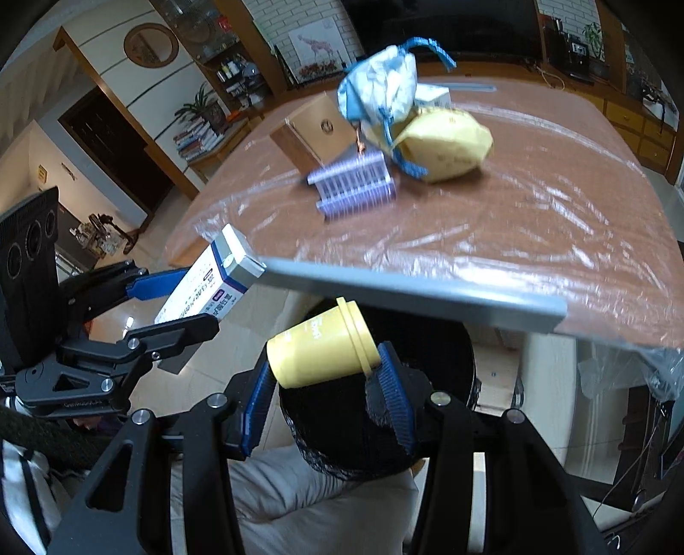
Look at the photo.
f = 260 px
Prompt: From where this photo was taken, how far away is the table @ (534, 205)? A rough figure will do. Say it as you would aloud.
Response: one hundred fifty-four millimetres

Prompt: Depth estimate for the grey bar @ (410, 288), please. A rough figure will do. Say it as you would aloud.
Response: one hundred forty-nine millimetres

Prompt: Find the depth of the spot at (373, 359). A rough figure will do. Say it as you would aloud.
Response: one hundred millimetres

